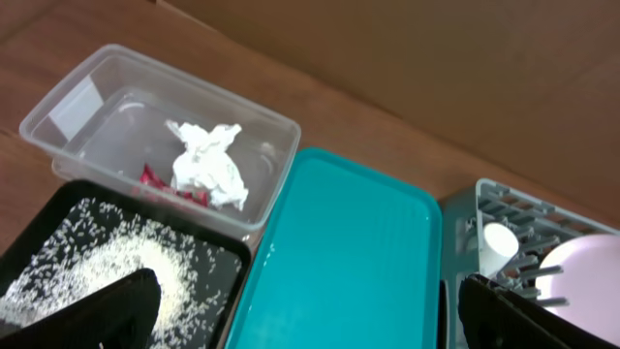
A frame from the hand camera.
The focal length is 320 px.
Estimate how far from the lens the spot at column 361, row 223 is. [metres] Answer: 0.554 metres
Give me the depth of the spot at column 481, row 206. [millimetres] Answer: 604 millimetres
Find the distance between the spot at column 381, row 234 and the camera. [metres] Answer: 0.555 metres
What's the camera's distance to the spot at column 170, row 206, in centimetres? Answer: 43.2 centimetres
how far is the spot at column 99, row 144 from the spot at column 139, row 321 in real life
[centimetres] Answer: 49.4 centimetres
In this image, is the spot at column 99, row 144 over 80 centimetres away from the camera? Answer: No
